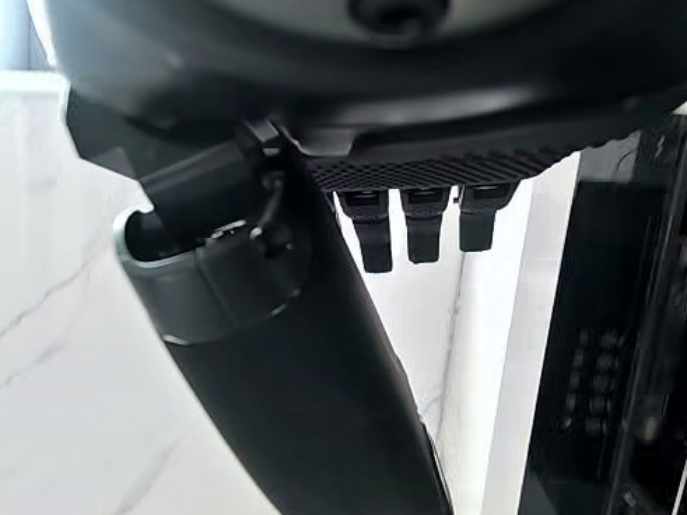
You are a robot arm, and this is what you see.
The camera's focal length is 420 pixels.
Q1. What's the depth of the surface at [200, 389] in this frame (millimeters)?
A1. 71 mm.

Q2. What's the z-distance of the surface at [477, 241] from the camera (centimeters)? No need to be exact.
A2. 16 cm.

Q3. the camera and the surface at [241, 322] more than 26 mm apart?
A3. Yes.

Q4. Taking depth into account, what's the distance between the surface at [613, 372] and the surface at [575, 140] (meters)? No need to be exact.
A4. 0.48 m.

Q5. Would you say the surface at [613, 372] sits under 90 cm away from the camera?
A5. Yes.

